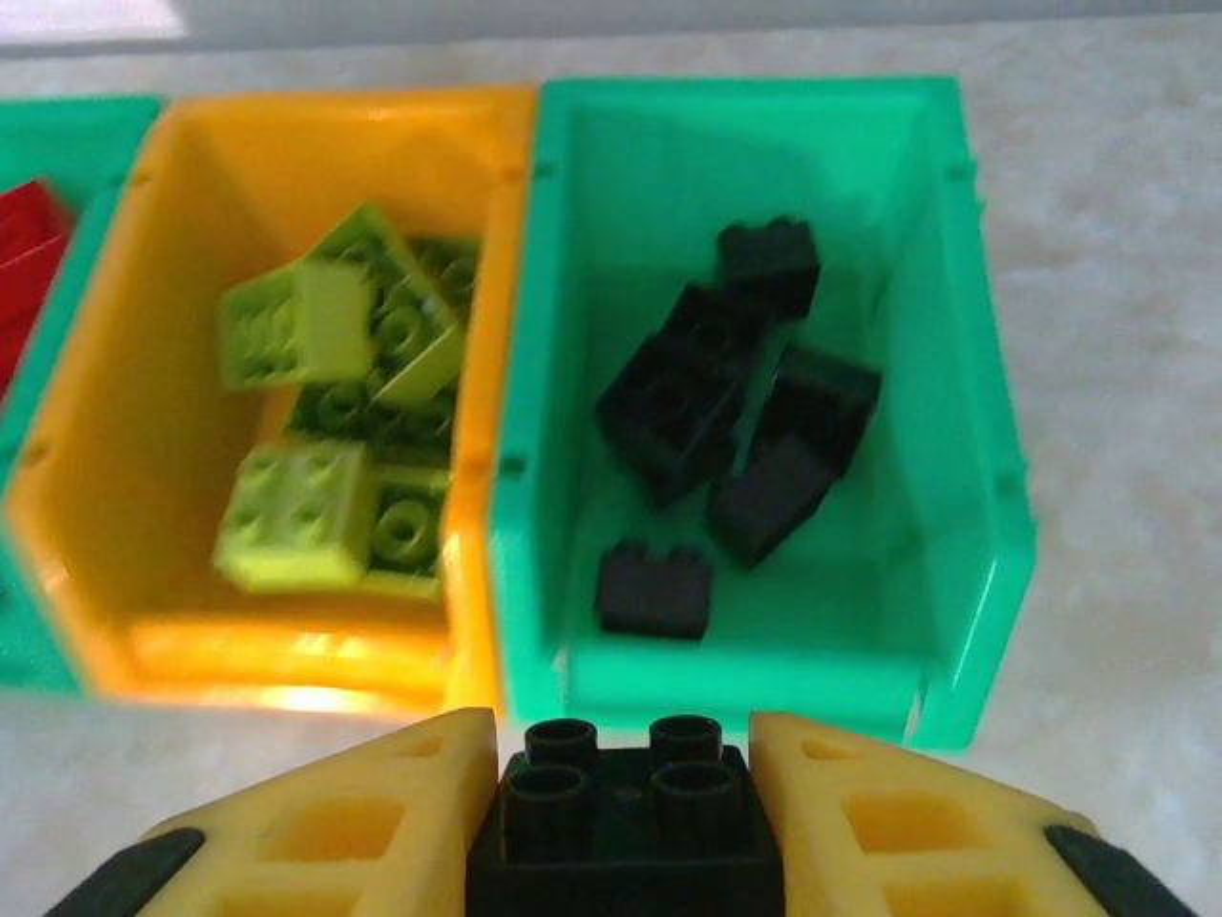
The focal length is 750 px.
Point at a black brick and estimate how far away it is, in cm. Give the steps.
Pixel: (627, 831)
Opposite edges: (487, 816), (764, 816)
Span in the image = 764 - 487 = 277 px
Physical span ≈ 3.0 cm
Depth = focal length · physical span / span in the image = 750 · 3.0 / 277 = 8.1 cm
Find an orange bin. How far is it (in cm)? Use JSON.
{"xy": [287, 650], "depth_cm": 20.1}
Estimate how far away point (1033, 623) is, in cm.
23.1
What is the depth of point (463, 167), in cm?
24.0
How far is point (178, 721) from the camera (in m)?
0.242
